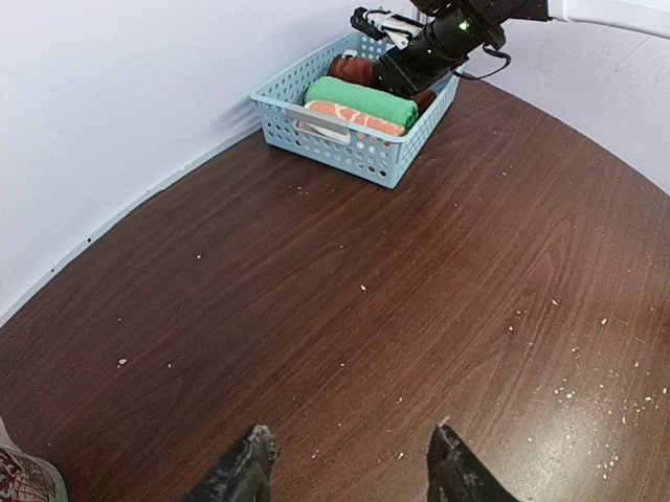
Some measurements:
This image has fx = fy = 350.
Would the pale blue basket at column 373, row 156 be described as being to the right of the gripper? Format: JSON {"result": true}
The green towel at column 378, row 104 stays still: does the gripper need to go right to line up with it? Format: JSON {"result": true}
